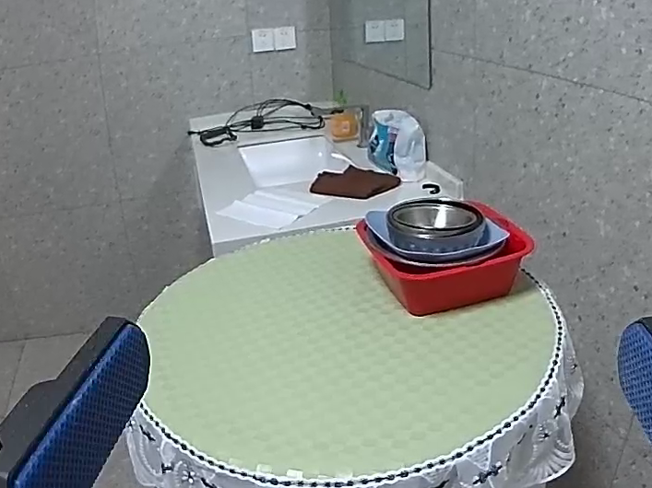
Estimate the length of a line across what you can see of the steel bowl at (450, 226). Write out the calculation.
Physical size ≈ 13.4 cm
Edges: (387, 223), (484, 226)
Size in the image = √((484 - 387)² + (226 - 223)²) = 97 px
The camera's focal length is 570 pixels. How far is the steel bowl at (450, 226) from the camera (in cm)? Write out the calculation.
Depth = focal length × physical size / size in the image = 570 × 13.4 / 97 = 78.7 cm
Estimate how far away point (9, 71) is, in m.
1.82
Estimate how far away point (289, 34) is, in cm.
219.2
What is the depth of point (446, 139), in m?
1.41
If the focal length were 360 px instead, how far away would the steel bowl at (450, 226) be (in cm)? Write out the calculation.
Depth = focal length × physical size / size in the image = 360 × 13.4 / 97 = 49.7 cm
